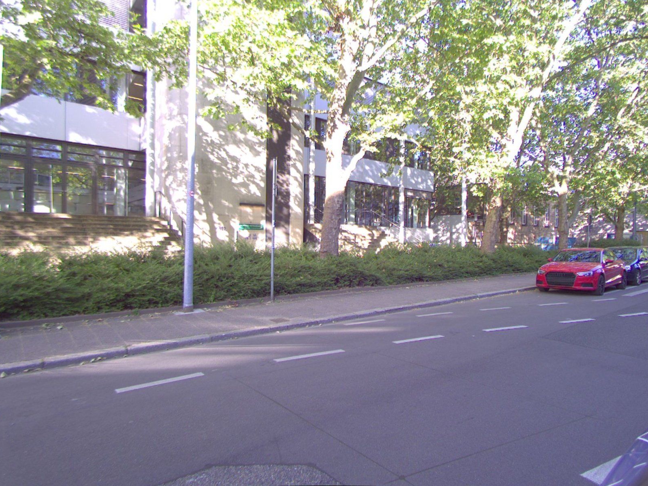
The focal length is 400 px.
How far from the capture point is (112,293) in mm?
7431

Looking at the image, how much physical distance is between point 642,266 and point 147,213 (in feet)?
63.7

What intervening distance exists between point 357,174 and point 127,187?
1505 centimetres

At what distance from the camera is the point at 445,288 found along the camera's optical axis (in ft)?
40.1

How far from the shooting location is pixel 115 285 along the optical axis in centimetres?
747

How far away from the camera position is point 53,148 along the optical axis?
1955cm

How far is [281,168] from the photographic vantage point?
19104mm

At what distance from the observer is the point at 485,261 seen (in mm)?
15834

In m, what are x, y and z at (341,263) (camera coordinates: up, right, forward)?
(-0.56, 0.48, 11.24)

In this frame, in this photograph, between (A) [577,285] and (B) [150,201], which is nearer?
(A) [577,285]

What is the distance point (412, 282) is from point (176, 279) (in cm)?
722

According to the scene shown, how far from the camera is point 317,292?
1028 centimetres

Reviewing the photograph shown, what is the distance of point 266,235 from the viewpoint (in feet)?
61.3

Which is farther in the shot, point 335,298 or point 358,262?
point 358,262

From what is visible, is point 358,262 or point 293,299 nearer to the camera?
point 293,299

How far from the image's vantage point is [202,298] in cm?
859

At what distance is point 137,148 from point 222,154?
5326mm

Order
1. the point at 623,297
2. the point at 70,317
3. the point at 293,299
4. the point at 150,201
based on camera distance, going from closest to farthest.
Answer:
1. the point at 70,317
2. the point at 293,299
3. the point at 623,297
4. the point at 150,201

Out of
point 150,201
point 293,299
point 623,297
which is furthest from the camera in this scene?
point 150,201

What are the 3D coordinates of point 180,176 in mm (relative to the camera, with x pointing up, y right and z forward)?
(2616, -5909, 16515)

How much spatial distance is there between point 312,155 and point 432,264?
9953 mm

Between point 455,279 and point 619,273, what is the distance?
5202mm

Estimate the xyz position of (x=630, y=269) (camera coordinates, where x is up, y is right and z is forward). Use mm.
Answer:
(-911, 10777, 14047)
